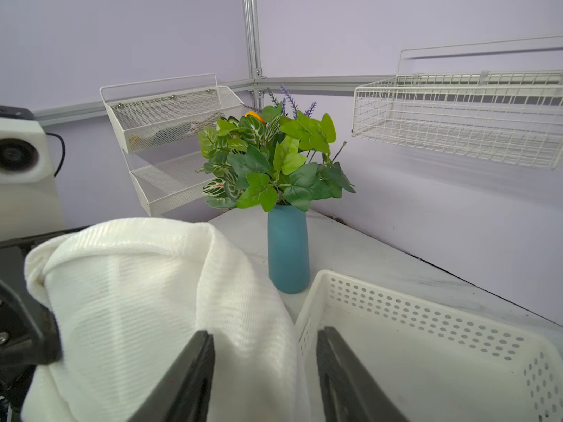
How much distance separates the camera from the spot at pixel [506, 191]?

0.460m

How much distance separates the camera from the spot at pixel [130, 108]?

0.576m

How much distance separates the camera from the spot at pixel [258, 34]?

0.754m

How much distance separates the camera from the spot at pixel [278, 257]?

0.516m

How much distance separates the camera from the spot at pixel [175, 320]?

0.095m

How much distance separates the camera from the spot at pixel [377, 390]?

0.066m

